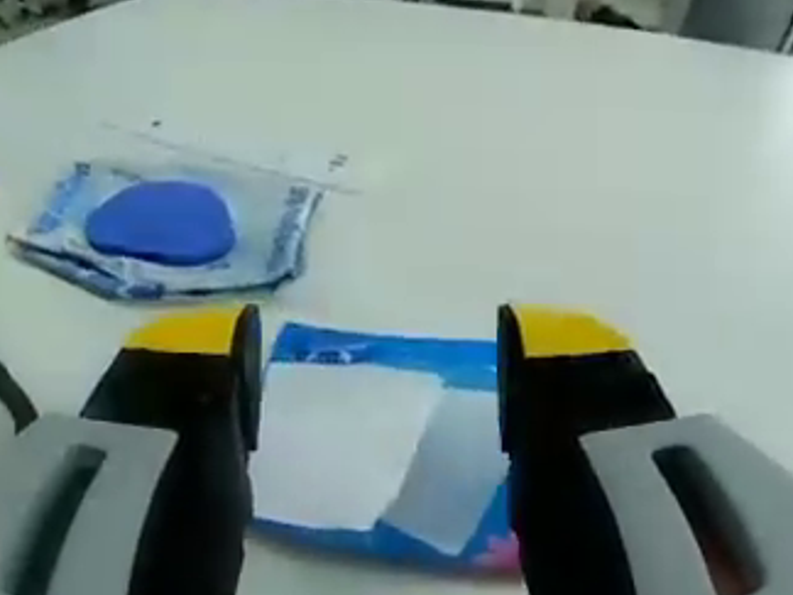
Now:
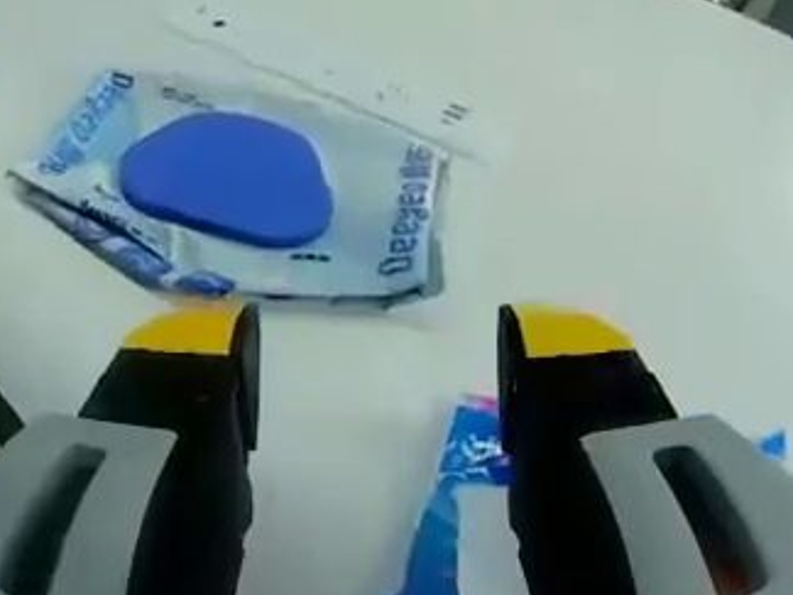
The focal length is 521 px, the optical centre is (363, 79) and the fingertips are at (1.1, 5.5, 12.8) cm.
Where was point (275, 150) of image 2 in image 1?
[193, 202]
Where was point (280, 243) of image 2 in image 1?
[198, 261]
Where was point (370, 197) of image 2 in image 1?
[261, 223]
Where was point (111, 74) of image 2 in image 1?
[74, 165]
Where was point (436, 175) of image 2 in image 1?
[311, 203]
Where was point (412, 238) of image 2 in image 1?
[287, 244]
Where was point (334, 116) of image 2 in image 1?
[239, 175]
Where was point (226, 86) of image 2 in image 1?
[159, 165]
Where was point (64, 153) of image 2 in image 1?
[46, 221]
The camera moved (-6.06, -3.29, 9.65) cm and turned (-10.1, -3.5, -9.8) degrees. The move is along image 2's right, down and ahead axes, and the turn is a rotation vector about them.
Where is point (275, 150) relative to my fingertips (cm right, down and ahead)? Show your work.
Same point in image 1: (193, 202)
Lens distortion: too large to triangulate
Estimated depth ≈ 26.7 cm
Right of the camera = (x - centre x) * depth / focal length = (275 - 363) * 26.7 / 521 = -4.5 cm
Down from the camera = (y - centre y) * depth / focal length = (150 - 79) * 26.7 / 521 = 3.6 cm
Offset = (right, down, depth) - fingertips = (-4.5, 3.6, 26.7) - (1.1, 5.5, 12.8) = (-5.6, -1.9, 13.9) cm
Between the fingers? no
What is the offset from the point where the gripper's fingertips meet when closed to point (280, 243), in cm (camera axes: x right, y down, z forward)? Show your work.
Same point in image 1: (198, 261)
Lens distortion: too large to triangulate
Estimated depth ≈ 22.4 cm
Right of the camera ≈ -3.7 cm
Down from the camera ≈ 7.4 cm
Offset = (right, down, depth) - fingertips = (-3.7, 7.4, 22.4) - (1.1, 5.5, 12.8) = (-4.8, 1.9, 9.6) cm
Between the fingers? no
